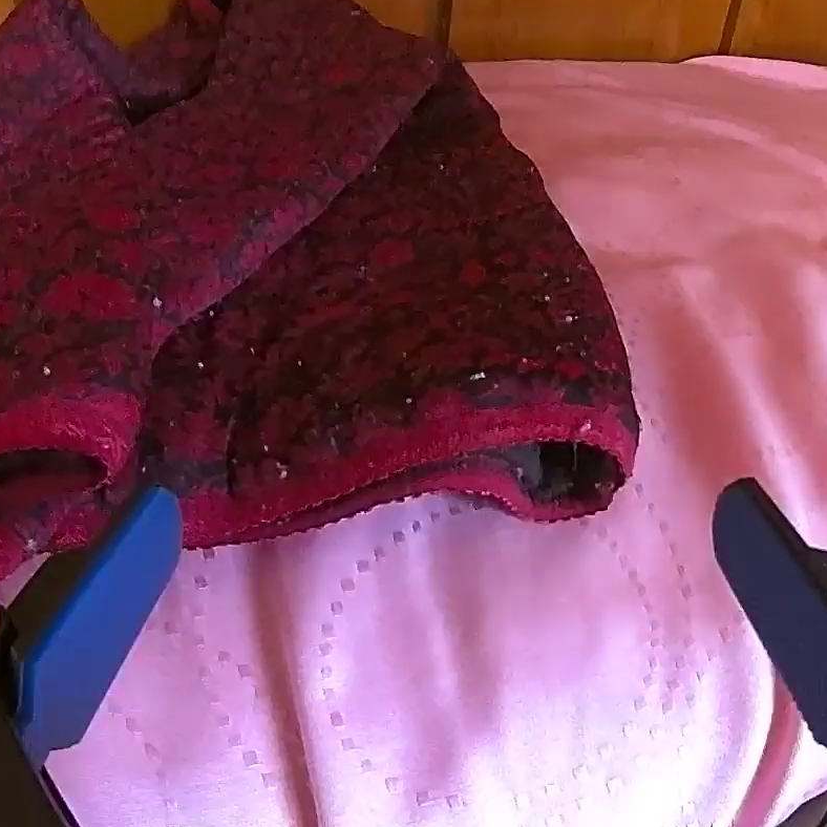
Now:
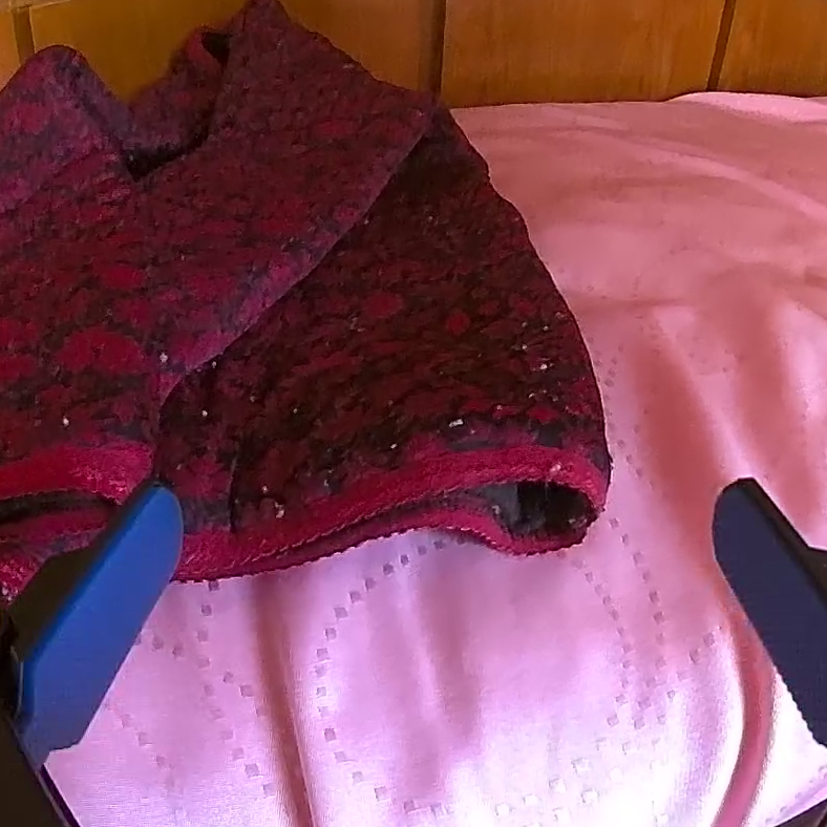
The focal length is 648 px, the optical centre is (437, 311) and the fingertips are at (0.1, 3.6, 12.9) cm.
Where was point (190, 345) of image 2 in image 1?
[186, 292]
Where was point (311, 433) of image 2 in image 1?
[317, 388]
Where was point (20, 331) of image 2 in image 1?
[3, 277]
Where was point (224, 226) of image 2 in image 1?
[224, 170]
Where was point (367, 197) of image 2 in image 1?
[376, 144]
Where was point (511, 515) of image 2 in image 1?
[533, 479]
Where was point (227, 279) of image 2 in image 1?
[227, 223]
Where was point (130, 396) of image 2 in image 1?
[119, 343]
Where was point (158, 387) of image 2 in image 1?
[151, 335]
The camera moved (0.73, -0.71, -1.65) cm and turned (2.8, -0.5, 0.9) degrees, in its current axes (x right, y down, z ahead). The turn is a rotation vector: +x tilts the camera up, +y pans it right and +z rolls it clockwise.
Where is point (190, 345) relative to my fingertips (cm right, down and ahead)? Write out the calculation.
Same point in image 1: (186, 292)
Lens distortion: too large to triangulate
Estimated depth ≈ 21.9 cm
Right of the camera ≈ -8.8 cm
Down from the camera ≈ 1.2 cm
From the fingertips = (right, down, depth) - fingertips = (-8.8, 1.2, 21.9) - (0.1, 3.6, 12.9) = (-8.9, -2.4, 9.0) cm
Between the fingers? no
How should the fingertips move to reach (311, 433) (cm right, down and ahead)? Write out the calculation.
Same point in image 1: (317, 388)
Lens distortion: too large to triangulate
Estimated depth ≈ 20.9 cm
Right of the camera ≈ -4.2 cm
Down from the camera ≈ 4.0 cm
From the fingertips = (right, down, depth) - fingertips = (-4.2, 4.0, 20.9) - (0.1, 3.6, 12.9) = (-4.3, 0.4, 8.0) cm
Between the fingers? no
